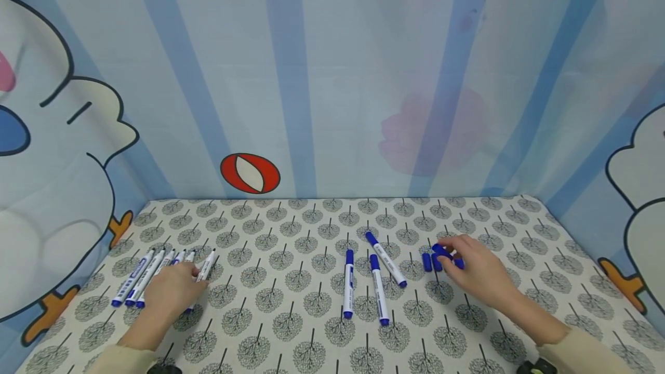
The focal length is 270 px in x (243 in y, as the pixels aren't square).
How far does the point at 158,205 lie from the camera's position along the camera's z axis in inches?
26.35

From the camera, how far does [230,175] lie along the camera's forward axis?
65.0cm

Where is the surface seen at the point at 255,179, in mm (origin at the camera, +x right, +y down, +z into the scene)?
(-188, -22, 652)

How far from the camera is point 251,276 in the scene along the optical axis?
0.522m

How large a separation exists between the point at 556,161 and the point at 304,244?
1.969 feet

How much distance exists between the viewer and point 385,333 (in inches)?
17.30

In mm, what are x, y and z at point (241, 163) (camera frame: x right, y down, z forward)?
(-214, -60, 626)

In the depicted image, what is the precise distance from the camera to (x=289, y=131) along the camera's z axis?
0.558m

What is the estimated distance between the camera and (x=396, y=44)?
44.3 centimetres

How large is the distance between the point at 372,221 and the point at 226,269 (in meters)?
0.331

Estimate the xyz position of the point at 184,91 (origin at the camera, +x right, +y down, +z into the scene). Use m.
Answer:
(-0.276, -0.196, 0.498)

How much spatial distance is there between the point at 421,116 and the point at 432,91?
2.18 inches

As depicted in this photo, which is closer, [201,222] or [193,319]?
[193,319]

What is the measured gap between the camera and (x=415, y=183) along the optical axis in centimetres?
67.1

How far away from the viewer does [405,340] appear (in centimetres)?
43.2

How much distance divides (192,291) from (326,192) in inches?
14.72

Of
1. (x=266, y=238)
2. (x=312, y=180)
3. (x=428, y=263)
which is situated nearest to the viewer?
(x=428, y=263)

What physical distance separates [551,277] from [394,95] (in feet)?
1.605

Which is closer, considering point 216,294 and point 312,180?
point 216,294

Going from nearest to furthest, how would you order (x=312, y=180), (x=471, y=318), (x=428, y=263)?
1. (x=471, y=318)
2. (x=428, y=263)
3. (x=312, y=180)

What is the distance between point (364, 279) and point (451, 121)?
38.9 cm

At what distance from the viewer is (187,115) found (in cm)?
53.3
